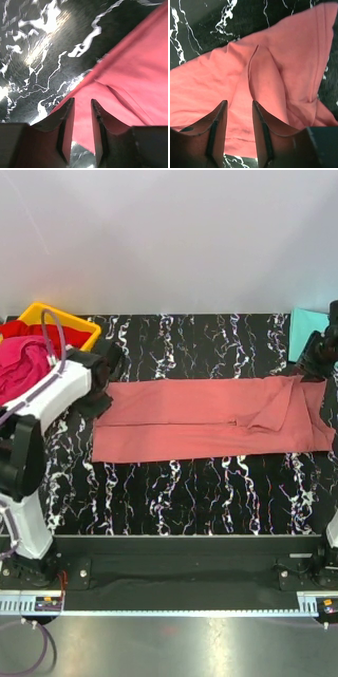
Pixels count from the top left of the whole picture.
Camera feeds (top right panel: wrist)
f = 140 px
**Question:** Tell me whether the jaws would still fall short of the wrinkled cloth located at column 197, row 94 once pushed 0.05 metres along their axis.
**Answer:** yes

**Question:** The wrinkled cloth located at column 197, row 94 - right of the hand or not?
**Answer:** no

